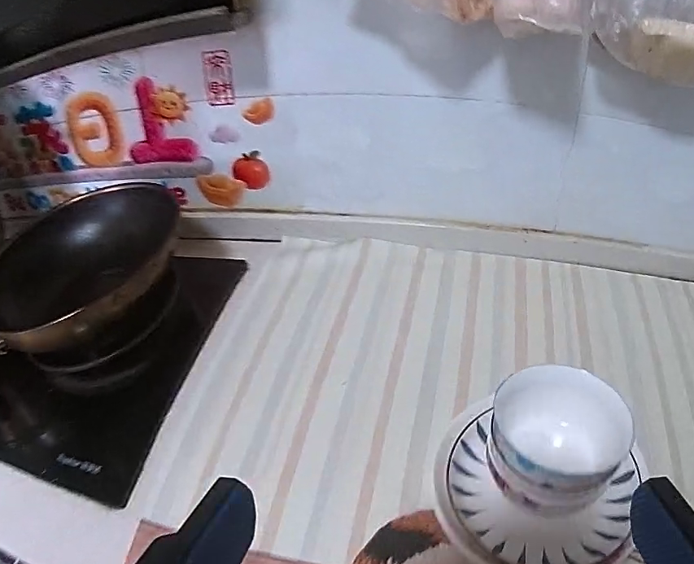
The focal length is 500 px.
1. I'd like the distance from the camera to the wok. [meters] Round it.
About 0.65 metres.
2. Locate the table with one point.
column 373, row 358
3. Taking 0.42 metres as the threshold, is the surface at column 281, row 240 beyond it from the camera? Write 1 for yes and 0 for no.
1
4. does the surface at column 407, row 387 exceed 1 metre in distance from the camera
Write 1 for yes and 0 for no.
0
